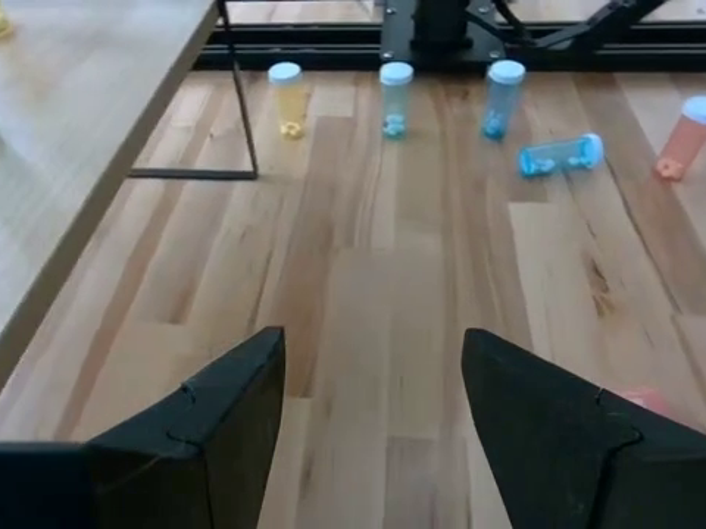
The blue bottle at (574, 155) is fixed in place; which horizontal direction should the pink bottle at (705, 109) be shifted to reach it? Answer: left
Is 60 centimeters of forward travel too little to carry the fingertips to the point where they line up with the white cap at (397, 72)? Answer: No.
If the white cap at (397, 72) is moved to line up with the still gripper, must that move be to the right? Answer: No.
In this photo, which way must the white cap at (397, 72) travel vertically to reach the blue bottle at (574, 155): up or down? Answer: down
